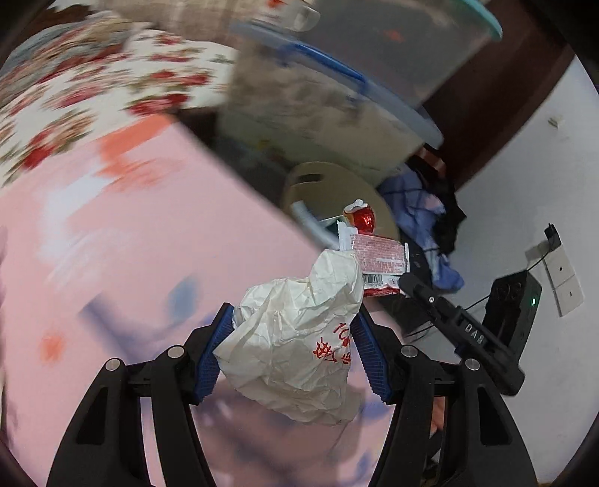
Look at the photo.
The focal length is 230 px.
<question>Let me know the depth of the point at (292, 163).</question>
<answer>Approximately 46.9 centimetres.</answer>
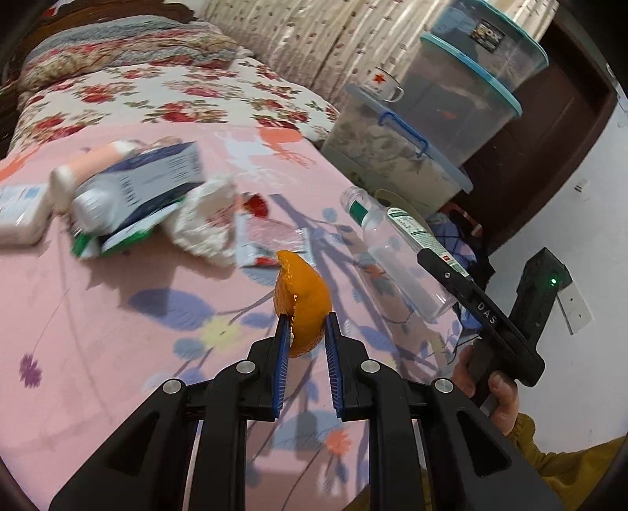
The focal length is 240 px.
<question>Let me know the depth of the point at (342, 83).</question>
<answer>Approximately 109.0 centimetres.</answer>
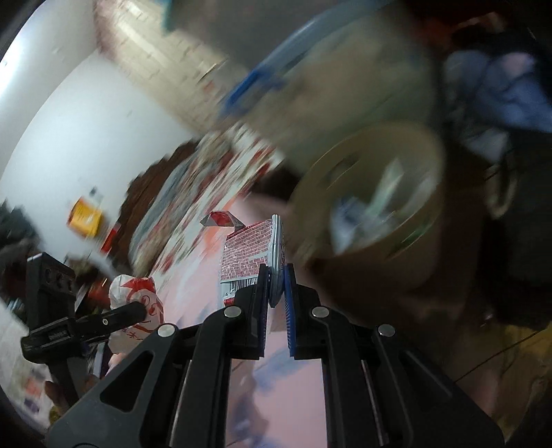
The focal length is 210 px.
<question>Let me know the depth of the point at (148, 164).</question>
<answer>Approximately 210.1 centimetres.</answer>
